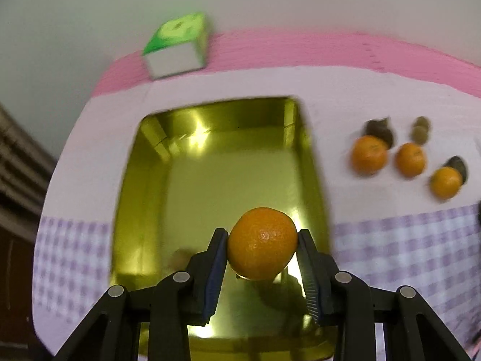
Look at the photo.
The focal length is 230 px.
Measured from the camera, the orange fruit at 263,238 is 0.10m away.
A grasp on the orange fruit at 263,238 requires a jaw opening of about 0.03m.
